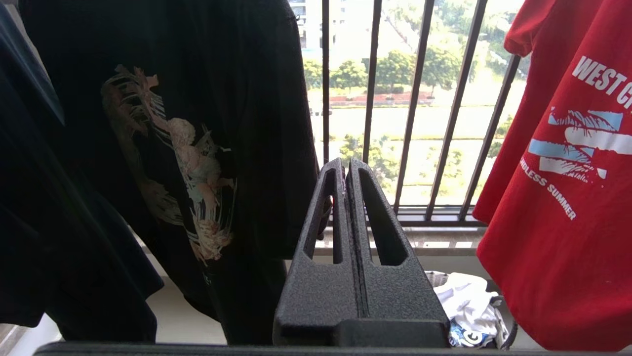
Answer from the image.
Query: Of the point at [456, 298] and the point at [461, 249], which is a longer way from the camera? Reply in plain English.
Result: The point at [461, 249].
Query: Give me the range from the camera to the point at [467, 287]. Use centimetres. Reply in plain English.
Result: About 95.7 cm from the camera.
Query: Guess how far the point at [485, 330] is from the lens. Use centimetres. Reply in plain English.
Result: It's about 86.9 cm away.
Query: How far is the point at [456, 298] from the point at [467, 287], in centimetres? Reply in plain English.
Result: I get 5.2 cm.
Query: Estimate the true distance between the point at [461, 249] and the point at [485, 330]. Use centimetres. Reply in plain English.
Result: About 36.8 cm apart.
